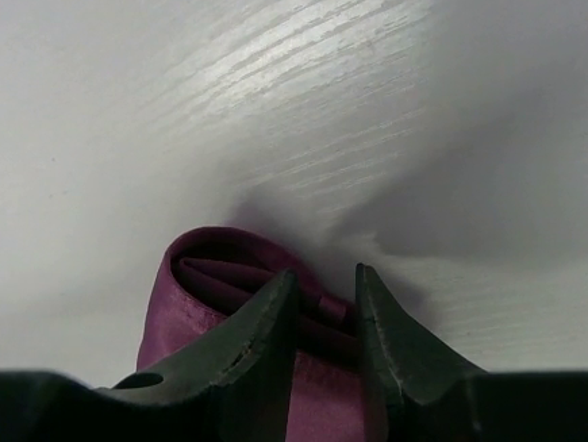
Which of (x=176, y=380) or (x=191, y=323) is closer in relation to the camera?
(x=176, y=380)

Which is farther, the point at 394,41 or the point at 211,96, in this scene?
the point at 211,96

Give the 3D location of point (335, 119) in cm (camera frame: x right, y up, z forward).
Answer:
(1.1, 2.7, 14.3)

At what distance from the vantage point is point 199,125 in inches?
6.31

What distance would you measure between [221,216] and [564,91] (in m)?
0.11

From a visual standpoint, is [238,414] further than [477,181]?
No

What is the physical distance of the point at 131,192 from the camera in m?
0.18

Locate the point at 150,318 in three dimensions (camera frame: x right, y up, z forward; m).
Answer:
(-0.041, -0.028, 0.158)

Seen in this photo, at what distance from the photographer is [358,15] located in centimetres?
12.7

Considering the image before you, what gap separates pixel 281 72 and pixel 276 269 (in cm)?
5.9

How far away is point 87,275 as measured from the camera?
21.4 centimetres

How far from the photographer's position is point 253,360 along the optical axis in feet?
0.29

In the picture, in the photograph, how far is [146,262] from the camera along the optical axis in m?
0.20

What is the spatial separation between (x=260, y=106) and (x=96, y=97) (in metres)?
0.06

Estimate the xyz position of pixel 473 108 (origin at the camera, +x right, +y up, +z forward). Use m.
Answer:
(0.044, 0.028, 0.128)

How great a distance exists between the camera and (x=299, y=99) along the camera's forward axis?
0.473 ft

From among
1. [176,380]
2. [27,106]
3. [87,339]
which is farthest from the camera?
[87,339]

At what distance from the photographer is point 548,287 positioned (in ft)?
0.47

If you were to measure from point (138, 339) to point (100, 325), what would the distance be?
18 millimetres

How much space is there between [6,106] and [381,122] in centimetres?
12.8

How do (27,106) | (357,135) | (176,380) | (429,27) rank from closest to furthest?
(176,380), (429,27), (357,135), (27,106)

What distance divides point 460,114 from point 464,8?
0.03 metres

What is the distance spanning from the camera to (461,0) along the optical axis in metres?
0.12
